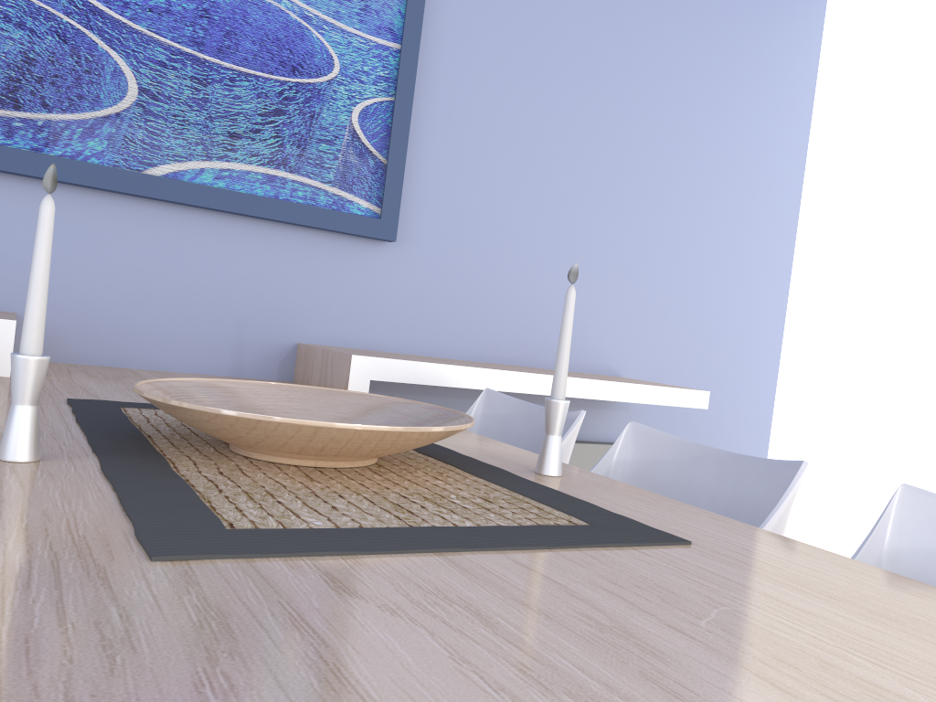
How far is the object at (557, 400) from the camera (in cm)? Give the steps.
Opposite edges: (572, 265), (551, 475)
True span ≈ 34.5 cm
Span in the image = √((572 − 551)² + (475 − 265)²) = 211 px
Focal length ≈ 810 px
Distance from the camera = focal length × true span ÷ span in the image = 810 × 34.5 ÷ 211 = 132.4 cm
